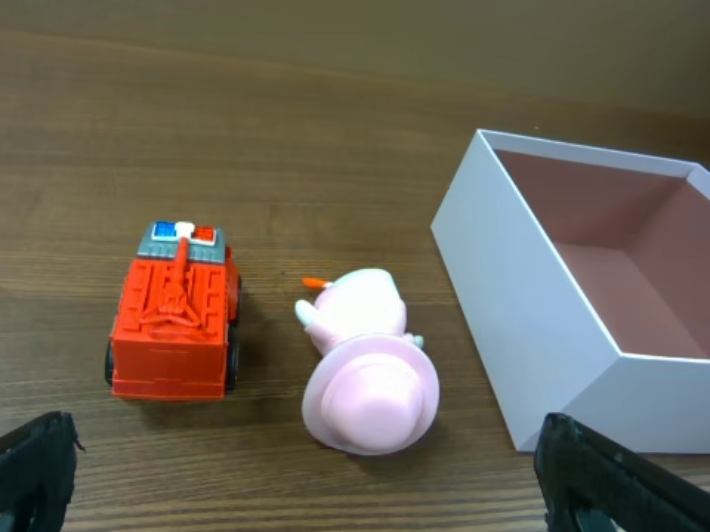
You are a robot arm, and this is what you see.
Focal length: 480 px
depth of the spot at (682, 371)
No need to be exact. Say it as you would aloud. Two hundred twenty-four millimetres.
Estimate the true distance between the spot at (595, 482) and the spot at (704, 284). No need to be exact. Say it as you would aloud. Three hundred sixty-nine millimetres.
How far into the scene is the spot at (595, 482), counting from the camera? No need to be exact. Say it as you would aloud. Eighty millimetres.
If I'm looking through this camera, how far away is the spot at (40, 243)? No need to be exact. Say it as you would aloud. Two hundred eighty-eight millimetres.
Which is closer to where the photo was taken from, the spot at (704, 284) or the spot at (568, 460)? The spot at (568, 460).
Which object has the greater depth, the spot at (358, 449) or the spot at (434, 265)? The spot at (434, 265).
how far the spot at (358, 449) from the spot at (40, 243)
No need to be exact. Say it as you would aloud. Two hundred thirty-four millimetres.
